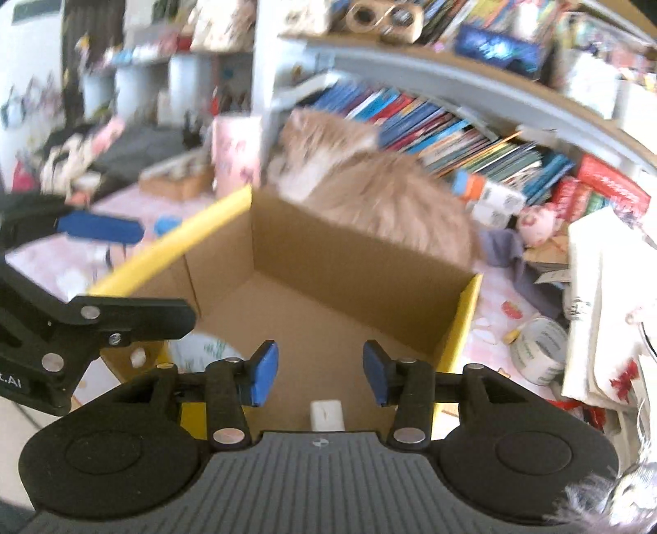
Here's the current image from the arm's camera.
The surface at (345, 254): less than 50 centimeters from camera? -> yep
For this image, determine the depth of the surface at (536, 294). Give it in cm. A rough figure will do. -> 40 centimeters from the camera.
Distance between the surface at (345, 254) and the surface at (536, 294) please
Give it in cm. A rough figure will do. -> Straight line: 35 centimeters.
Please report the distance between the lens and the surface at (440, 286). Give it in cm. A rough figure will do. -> It's 24 centimeters away.
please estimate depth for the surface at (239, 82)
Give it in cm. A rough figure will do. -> It's about 87 centimeters away.
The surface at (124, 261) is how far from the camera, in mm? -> Maybe 334 millimeters.
